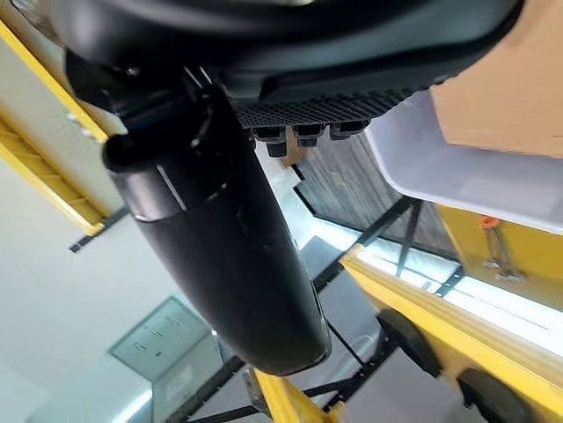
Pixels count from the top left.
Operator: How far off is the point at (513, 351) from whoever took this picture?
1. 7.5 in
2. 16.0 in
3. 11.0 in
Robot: 2.
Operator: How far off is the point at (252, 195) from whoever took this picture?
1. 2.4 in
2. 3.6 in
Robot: 1.
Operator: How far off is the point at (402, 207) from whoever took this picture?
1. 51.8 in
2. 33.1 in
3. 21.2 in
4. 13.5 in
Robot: 2.
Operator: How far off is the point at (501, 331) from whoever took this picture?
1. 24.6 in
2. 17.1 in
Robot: 2.
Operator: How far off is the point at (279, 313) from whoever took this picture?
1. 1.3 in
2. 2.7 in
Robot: 2.
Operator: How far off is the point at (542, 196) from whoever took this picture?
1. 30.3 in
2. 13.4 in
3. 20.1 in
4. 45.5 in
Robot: 2.
